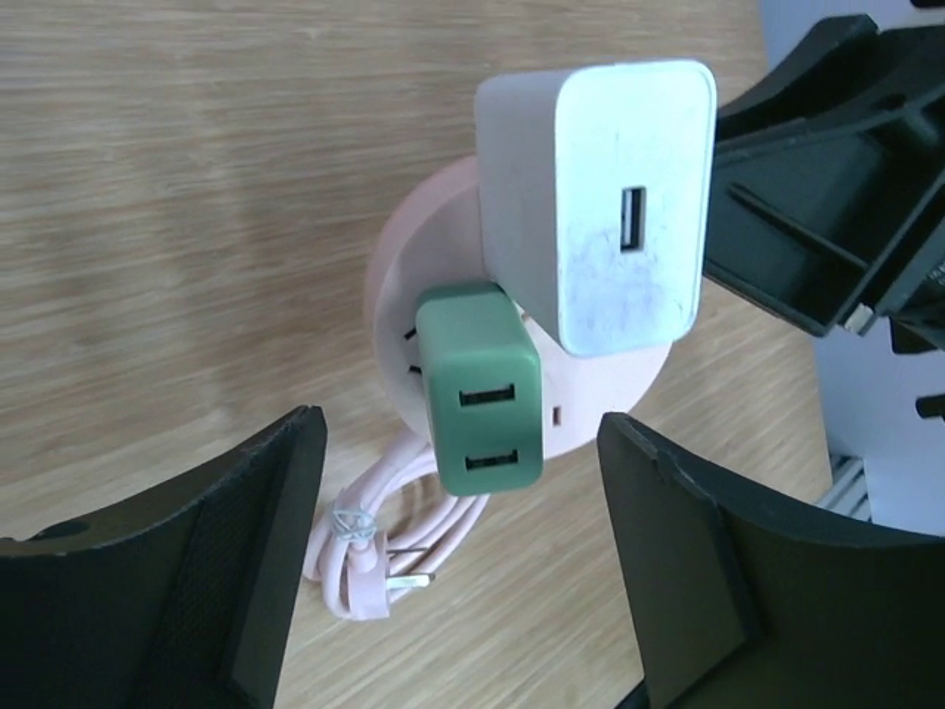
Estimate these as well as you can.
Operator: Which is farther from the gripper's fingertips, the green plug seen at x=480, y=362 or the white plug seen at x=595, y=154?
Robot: The white plug.
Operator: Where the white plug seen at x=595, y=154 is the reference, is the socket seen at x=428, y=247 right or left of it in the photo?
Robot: Left.
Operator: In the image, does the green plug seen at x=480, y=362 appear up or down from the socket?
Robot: Down.
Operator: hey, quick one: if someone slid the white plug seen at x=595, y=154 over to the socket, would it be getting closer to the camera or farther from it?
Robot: Farther.
